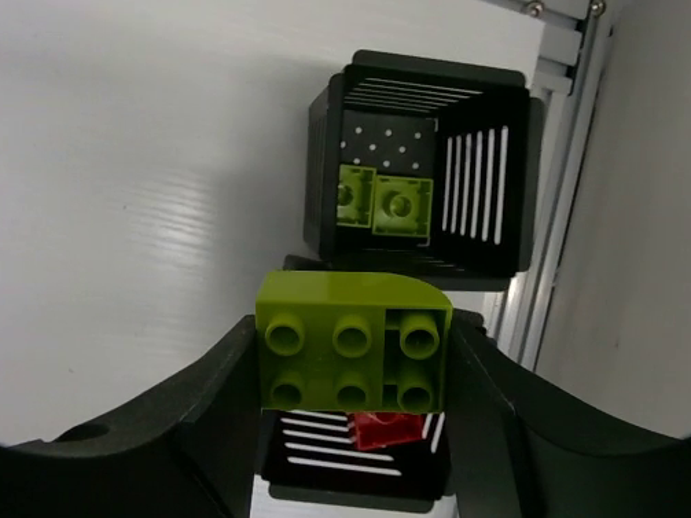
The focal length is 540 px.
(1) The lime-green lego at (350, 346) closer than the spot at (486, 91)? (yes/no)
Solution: Yes
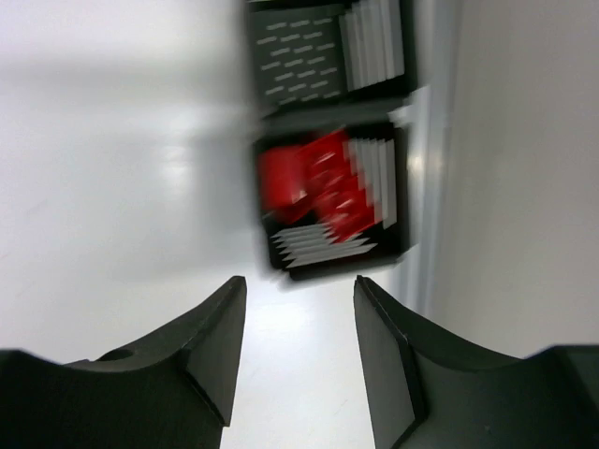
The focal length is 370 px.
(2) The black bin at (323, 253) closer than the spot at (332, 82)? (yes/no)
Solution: Yes
